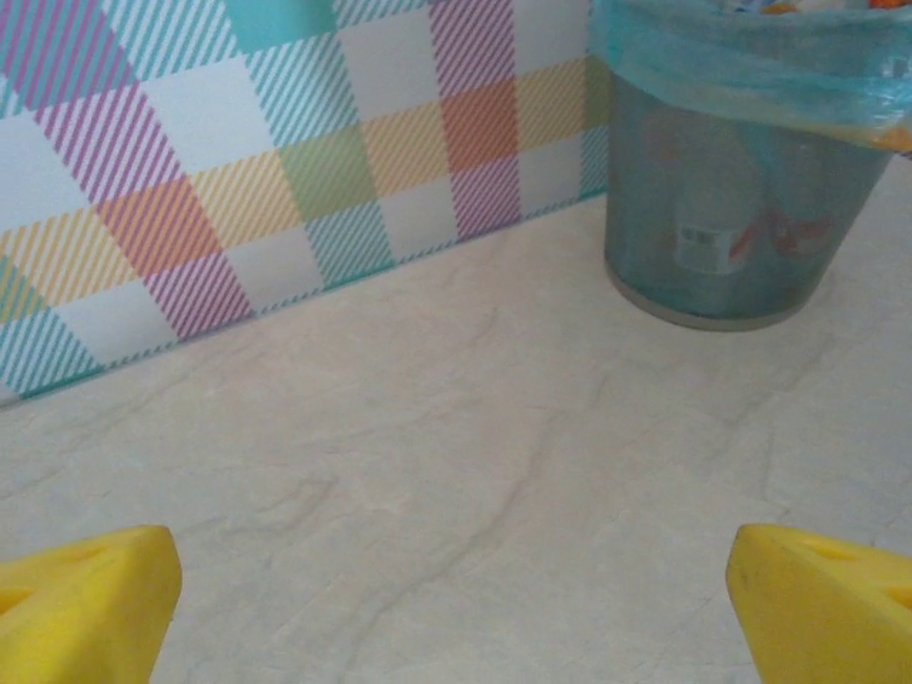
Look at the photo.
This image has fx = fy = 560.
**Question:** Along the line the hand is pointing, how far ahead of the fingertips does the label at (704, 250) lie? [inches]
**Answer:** ~15.0 inches

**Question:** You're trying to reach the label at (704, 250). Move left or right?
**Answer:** right

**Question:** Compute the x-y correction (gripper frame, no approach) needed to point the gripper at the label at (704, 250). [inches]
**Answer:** right 8.4 inches / down 2.4 inches

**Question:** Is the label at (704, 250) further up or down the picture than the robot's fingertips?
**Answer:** up

